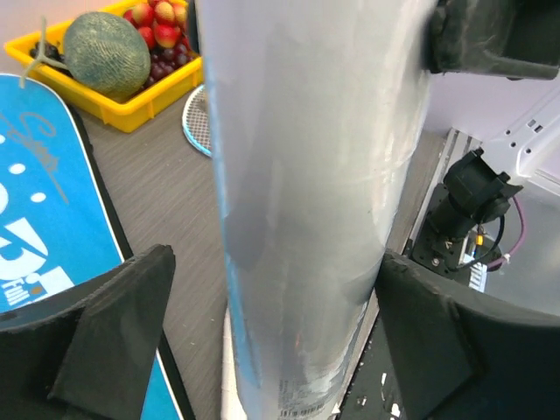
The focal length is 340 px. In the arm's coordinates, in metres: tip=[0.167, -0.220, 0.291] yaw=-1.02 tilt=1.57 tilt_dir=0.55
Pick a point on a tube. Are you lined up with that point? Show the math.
Tube: at (318, 83)
Where the gripper would land if lowered vertically: (229, 389)
Gap right in the picture ≈ -0.007 m (as if seen from straight overhead; perspective puts the point's pixel right of the landing spot)
Gap up in the picture ≈ -0.021 m (as if seen from straight overhead; perspective puts the point's pixel above the landing spot)
Picture right, in the arm's axes = (cos(yaw), sin(yaw)) = (cos(-1.02), sin(-1.02)) = (0.523, -0.852)
Picture up, in the arm's axes = (-sin(yaw), cos(yaw)) = (0.852, 0.523)
Move = gap right · picture right + gap up · picture up = -0.007 · (0.523, -0.852) + (-0.021) · (0.852, 0.523) = (-0.022, -0.005) m
New position = tip + move = (0.167, -0.220) + (-0.022, -0.005) = (0.145, -0.225) m
Distance to move = √((-0.022)² + (-0.005)²) = 0.023 m
Lined up (within 0.02 m)? 0.023 ≥ 0.02, so no
